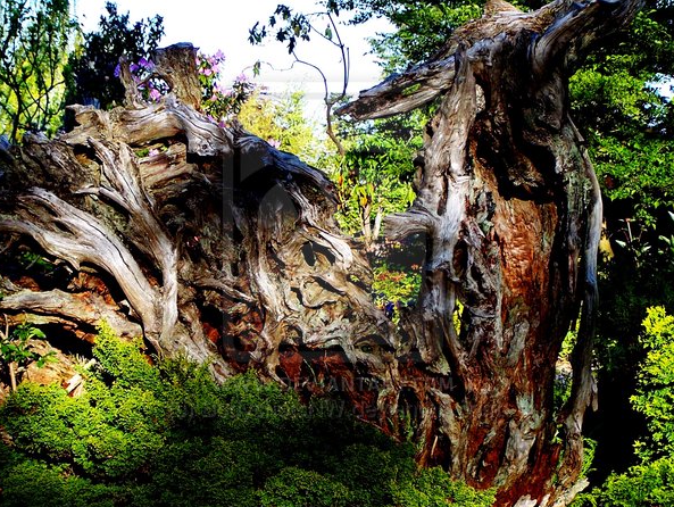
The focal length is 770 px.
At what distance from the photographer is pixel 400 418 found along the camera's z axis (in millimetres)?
3895

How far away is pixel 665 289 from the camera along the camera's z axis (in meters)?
4.60

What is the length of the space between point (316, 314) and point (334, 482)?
147 cm

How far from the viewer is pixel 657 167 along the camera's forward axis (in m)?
8.68

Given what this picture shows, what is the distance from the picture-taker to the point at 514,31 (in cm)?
400

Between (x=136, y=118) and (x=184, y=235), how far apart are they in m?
0.81

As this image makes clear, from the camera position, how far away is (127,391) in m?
3.66

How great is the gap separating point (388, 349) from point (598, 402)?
4.89ft

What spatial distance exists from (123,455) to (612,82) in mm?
7428

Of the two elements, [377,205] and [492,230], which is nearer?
[492,230]

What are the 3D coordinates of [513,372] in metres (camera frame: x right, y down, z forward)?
(0.91, 0.61, 3.99)

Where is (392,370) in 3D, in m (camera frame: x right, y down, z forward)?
(0.29, 0.60, 4.01)

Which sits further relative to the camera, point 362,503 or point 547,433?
point 547,433

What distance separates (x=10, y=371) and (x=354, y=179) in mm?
4528

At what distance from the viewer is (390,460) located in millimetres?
3308

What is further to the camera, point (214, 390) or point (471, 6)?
point (471, 6)

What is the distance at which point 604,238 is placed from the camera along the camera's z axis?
37.2 ft

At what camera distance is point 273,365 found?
13.7 feet

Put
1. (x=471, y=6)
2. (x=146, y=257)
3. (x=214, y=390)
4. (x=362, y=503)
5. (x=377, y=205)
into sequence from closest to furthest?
(x=362, y=503) < (x=214, y=390) < (x=146, y=257) < (x=377, y=205) < (x=471, y=6)

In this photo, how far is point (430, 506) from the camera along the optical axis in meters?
3.13

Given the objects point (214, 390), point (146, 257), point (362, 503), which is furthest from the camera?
point (146, 257)

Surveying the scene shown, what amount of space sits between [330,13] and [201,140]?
3.20m

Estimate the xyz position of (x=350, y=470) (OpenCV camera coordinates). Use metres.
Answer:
(0.06, 0.89, 3.20)
